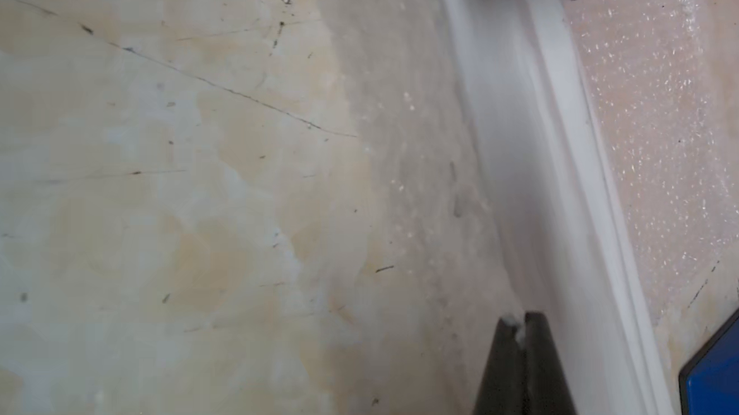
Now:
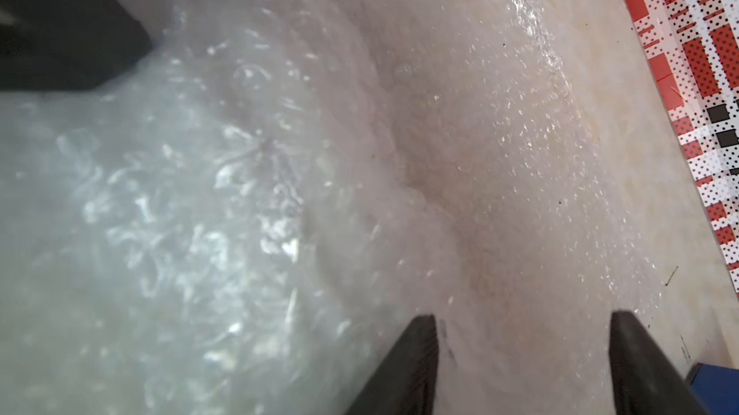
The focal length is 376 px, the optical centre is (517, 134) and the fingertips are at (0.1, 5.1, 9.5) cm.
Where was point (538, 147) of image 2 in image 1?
[674, 95]
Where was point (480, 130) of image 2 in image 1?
[642, 71]
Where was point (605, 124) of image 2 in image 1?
[715, 93]
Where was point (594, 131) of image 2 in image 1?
[708, 96]
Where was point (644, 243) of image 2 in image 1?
[733, 193]
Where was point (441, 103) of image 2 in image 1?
[623, 44]
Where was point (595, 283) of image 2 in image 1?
[694, 209]
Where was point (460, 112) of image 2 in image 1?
[633, 54]
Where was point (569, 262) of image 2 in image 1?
[679, 187]
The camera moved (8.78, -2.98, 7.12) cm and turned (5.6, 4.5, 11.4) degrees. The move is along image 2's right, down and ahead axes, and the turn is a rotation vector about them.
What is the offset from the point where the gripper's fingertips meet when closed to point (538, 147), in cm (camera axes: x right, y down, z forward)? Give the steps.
Same point in image 1: (674, 95)
Lens distortion: small
With the camera's turn undone = (674, 95) rotated by (-5.6, -4.5, -11.4) degrees = (633, 106)
Disparity in x = 633 - 538 = 95 px
Pixels from centre = 633 - 517 = 116 px
Depth = (focal length × move right - pixels from centre × move ahead) / disparity = (376 × 8.78 - 116 × 7.12) / 95 = (3301.28 - 825.92) / 95 = 2475.36 / 95 = 26.1 cm
Right of the camera = (x - centre x) × depth / focal length = (538 - 517) × 26.1 / 376 = 1.5 cm
Down from the camera = (y - centre y) × depth / focal length = (147 - 134) × 26.1 / 376 = 0.9 cm
Offset = (right, down, depth) - fingertips = (1.5, 0.9, 26.1) - (0.1, 5.1, 9.5) = (1.4, -4.2, 16.6) cm
Between the fingers? no
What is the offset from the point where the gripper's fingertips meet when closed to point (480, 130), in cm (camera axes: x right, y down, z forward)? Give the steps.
Same point in image 1: (642, 71)
Lens distortion: small
With the camera's turn undone = (642, 71) rotated by (-5.6, -4.5, -11.4) degrees = (598, 89)
Disparity in x = 598 - 480 = 118 px
Pixels from centre = 598 - 517 = 81 px
Depth = (focal length × move right - pixels from centre × move ahead) / disparity = (376 × 8.78 - 81 × 7.12) / 118 = (3301.28 - 576.72) / 118 = 2724.56 / 118 = 23.1 cm
Right of the camera = (x - centre x) × depth / focal length = (480 - 517) × 23.1 / 376 = -2.3 cm
Down from the camera = (y - centre y) × depth / focal length = (130 - 134) × 23.1 / 376 = -0.2 cm
Offset = (right, down, depth) - fingertips = (-2.3, -0.2, 23.1) - (0.1, 5.1, 9.5) = (-2.4, -5.3, 13.6) cm
Between the fingers? no
